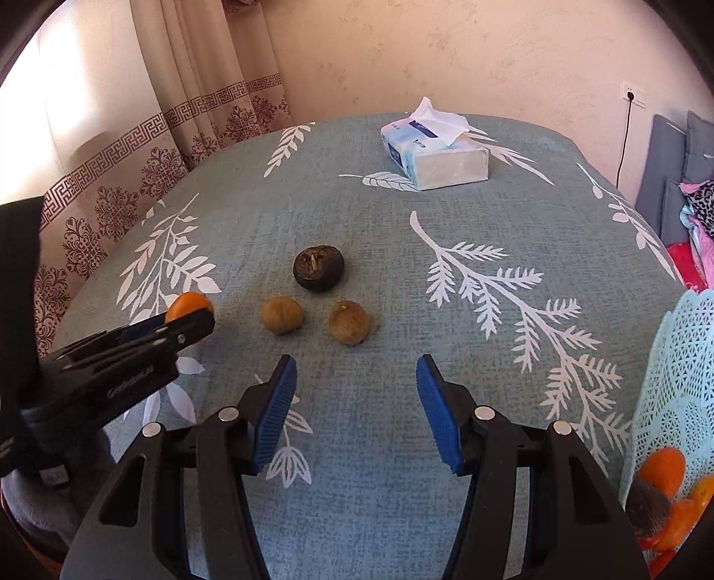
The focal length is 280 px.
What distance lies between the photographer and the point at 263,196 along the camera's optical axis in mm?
329

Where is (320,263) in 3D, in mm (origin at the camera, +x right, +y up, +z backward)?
(-24, 21, -199)

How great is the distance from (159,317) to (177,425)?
0.268ft

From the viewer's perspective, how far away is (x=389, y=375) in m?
0.156

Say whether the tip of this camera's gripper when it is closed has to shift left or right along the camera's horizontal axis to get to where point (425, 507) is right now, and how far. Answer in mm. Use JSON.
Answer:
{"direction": "right", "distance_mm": 34}

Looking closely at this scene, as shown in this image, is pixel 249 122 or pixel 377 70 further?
pixel 377 70

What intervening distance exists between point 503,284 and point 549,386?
82mm

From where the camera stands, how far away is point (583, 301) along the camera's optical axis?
155 millimetres

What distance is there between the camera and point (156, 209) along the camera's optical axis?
39.5cm

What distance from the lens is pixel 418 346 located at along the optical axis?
0.164 meters

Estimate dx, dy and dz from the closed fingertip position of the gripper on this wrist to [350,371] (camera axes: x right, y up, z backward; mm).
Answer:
(-3, -12, -33)

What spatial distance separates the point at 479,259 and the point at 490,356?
8.3 centimetres

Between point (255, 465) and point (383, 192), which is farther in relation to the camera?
point (383, 192)

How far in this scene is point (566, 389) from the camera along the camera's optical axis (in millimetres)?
121

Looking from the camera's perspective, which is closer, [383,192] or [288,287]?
[288,287]

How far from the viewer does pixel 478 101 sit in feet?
2.512

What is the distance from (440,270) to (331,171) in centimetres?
22.2

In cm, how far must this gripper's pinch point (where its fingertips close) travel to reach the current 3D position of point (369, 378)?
3.3

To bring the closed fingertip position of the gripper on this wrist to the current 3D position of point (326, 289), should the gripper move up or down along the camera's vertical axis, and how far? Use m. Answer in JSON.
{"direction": "up", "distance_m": 0.039}

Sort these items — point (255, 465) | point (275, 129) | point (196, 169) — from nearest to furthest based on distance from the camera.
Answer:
point (255, 465) < point (196, 169) < point (275, 129)

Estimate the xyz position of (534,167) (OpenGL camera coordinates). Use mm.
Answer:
(240, 166, -279)

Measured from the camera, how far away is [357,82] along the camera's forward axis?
0.808 metres

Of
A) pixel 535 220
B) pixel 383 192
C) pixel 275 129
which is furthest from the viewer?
pixel 275 129

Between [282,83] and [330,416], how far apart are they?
1.169m

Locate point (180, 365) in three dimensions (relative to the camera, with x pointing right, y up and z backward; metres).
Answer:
(-0.140, -0.058, -0.184)

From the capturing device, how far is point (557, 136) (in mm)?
316

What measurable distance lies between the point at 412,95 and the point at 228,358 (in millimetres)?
1050
